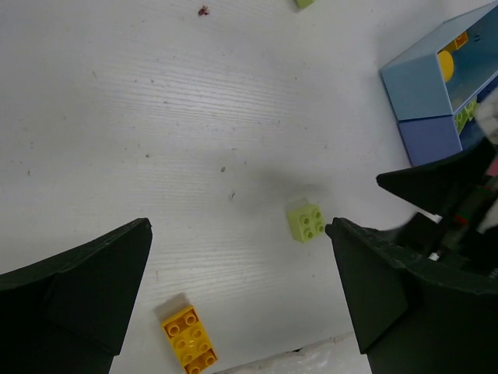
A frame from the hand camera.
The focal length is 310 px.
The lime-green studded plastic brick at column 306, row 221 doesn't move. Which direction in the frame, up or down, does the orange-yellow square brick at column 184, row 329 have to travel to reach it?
up

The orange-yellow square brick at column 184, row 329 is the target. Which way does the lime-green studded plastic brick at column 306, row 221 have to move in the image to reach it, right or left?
left

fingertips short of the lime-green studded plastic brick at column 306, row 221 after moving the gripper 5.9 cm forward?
yes

